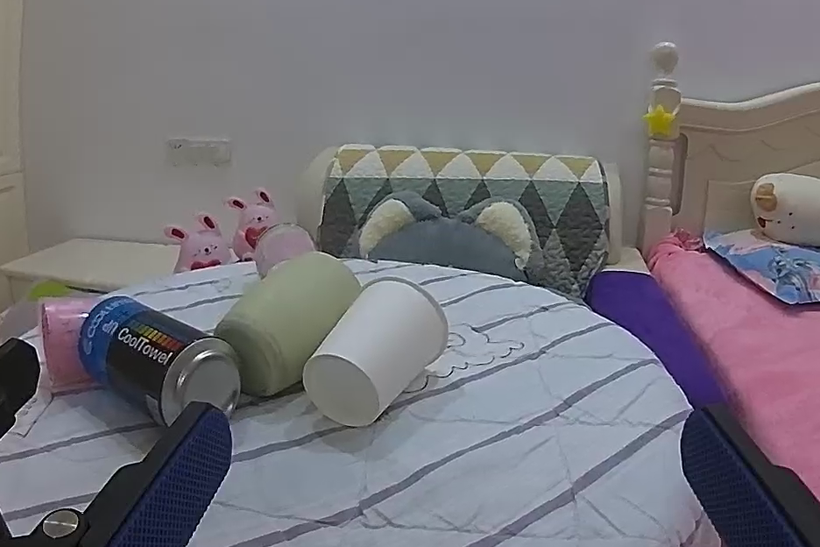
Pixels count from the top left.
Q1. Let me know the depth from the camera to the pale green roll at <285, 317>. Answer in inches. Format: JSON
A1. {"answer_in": 13.3}

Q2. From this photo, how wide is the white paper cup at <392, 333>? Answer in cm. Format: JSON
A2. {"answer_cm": 5.6}

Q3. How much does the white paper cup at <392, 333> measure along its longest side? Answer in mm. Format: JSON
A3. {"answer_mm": 102}

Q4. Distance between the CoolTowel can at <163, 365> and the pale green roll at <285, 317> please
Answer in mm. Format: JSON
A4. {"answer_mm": 92}

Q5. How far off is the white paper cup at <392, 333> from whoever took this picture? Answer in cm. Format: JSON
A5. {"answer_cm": 32.4}

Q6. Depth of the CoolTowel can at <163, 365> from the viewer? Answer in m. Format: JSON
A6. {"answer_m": 0.263}

